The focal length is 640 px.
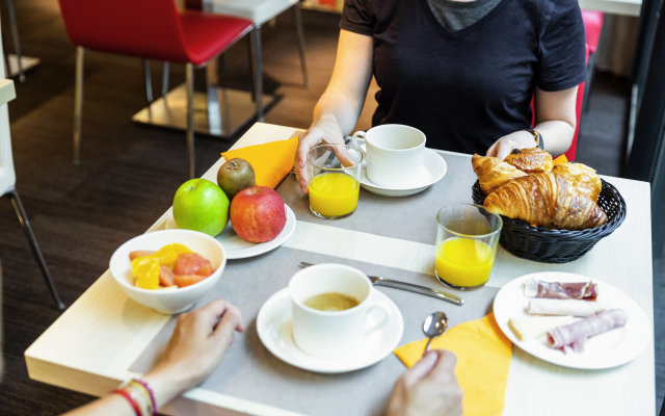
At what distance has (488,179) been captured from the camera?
3.64ft

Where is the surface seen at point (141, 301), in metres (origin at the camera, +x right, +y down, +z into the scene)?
(-0.28, 0.13, 0.92)

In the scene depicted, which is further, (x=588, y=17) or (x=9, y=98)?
(x=588, y=17)

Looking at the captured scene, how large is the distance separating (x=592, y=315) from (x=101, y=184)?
7.64 ft

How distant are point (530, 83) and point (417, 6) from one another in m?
0.33

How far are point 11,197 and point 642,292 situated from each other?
162 cm

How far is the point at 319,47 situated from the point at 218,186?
128 inches

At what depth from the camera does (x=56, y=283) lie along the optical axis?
219cm

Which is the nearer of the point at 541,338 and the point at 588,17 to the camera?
the point at 541,338

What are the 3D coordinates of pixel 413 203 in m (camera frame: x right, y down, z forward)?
(0.16, -0.01, 1.25)

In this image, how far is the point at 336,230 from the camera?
3.83ft

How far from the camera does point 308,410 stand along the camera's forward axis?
2.65 feet

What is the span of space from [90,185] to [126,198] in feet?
0.67

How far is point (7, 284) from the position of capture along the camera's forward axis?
218cm

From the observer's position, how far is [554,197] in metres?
1.01

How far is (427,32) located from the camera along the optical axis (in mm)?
1509

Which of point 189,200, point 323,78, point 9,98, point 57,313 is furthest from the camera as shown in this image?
point 323,78

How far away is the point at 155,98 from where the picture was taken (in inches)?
140

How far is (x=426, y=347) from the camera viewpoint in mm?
908

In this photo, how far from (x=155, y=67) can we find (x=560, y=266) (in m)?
3.38

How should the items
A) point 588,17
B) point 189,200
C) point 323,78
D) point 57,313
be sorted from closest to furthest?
point 189,200
point 57,313
point 588,17
point 323,78

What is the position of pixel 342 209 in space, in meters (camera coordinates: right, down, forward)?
(0.02, 0.00, 1.19)
